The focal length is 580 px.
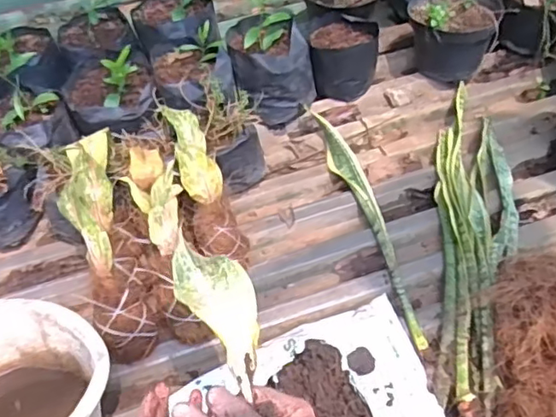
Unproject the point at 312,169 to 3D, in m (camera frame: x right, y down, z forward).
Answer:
(0.060, -0.069, 1.033)

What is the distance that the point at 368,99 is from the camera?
1130mm

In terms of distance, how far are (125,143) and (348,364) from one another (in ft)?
1.646

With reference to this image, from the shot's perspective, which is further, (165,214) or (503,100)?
(503,100)

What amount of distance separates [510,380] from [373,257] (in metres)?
0.278

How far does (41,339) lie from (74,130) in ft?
1.332

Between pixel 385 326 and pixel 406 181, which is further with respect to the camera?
pixel 406 181

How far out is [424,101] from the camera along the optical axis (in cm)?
112.1

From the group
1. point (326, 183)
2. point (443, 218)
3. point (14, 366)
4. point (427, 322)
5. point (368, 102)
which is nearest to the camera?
point (14, 366)

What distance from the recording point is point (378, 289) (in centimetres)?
85.9

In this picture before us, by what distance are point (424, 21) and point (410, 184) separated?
1.033ft

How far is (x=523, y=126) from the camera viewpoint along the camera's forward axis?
1.059 metres

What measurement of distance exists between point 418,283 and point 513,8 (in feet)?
1.858

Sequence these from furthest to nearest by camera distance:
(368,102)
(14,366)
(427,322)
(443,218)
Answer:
(368,102) → (443,218) → (427,322) → (14,366)

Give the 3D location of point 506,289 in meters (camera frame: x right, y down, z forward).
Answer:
(0.286, 0.101, 0.734)

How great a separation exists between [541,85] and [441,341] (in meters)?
0.585

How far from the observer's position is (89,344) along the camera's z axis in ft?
2.200

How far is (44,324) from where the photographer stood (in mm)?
706

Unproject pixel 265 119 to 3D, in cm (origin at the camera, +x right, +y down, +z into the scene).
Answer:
(-2.4, -16.8, 109.7)

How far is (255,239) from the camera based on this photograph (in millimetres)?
948

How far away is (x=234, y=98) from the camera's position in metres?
0.988

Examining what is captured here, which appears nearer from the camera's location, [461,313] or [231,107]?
[461,313]

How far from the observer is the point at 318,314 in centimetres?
85.2
